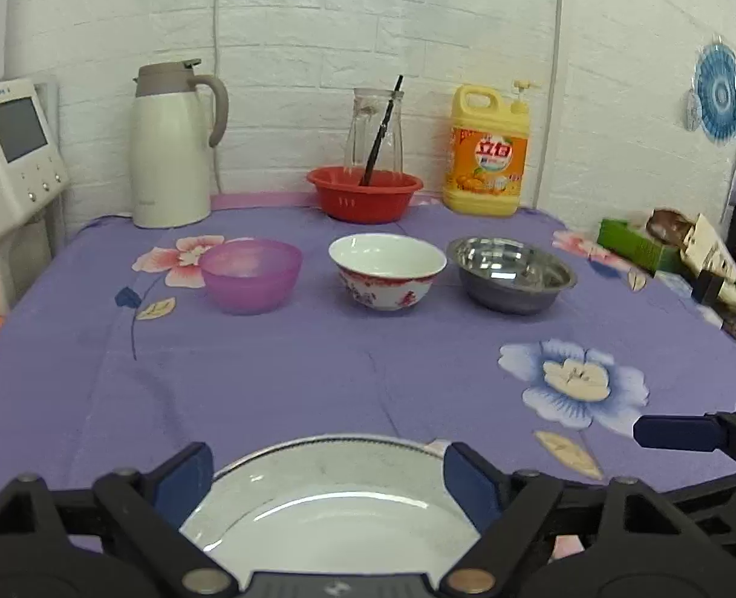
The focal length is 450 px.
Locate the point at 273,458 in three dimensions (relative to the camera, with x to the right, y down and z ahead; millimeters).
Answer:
(-46, 78, 209)

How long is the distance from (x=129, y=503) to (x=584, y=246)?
76.9 cm

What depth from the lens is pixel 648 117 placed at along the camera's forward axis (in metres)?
0.913

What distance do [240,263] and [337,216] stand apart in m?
0.265

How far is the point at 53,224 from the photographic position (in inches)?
26.58

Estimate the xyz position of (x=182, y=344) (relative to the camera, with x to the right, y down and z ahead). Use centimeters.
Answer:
(-15.5, 3.7, 35.5)

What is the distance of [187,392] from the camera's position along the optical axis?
0.989 feet

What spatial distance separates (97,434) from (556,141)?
38.09 inches

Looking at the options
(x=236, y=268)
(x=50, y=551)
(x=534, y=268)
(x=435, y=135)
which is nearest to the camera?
(x=50, y=551)

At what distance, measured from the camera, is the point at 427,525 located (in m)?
0.204

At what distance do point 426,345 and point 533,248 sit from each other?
0.212 m

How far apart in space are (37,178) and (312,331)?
20.30 inches

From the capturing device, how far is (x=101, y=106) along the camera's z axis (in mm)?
629

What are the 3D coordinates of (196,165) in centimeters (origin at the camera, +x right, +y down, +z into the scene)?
(-25.4, -20.5, 62.4)

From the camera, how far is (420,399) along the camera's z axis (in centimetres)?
32.0

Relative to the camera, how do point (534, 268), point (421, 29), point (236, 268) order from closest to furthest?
point (236, 268)
point (534, 268)
point (421, 29)

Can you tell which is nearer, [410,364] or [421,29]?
[410,364]

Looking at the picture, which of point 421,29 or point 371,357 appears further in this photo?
point 421,29

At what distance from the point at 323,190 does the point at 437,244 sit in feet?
0.628

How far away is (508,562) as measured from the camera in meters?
0.061

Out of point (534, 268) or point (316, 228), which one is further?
point (316, 228)

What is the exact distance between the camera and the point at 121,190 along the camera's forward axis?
70.7 centimetres

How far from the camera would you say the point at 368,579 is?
5.7cm
